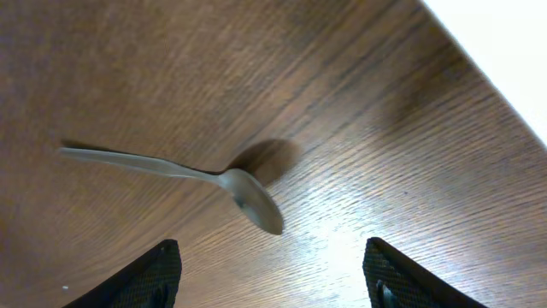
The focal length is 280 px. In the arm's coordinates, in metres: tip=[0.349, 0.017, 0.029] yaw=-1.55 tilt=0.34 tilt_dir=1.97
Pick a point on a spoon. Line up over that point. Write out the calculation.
Spoon: pixel (253, 200)
Going straight down, the gripper lands at: (299, 185)
Offset right in the picture ~ -0.018 m
Offset up in the picture ~ -0.007 m
Picture right, in the arm's axes = (cos(yaw), sin(yaw)) = (cos(-1.55), sin(-1.55)) = (0.021, -1.000)
Picture up, in the arm's axes = (-sin(yaw), cos(yaw)) = (1.000, 0.021)
Move = offset right * picture right + offset up * picture up = -0.018 * (0.021, -1.000) + (-0.007) * (1.000, 0.021) = (-0.007, 0.018) m
Goal = tip + move = (0.349, 0.017) + (-0.007, 0.018) = (0.342, 0.035) m
Distance to move = sqrt((-0.007)**2 + 0.018**2) = 0.019 m
Lined up before the move (within 0.02 m)? 0.019 < 0.02, so yes
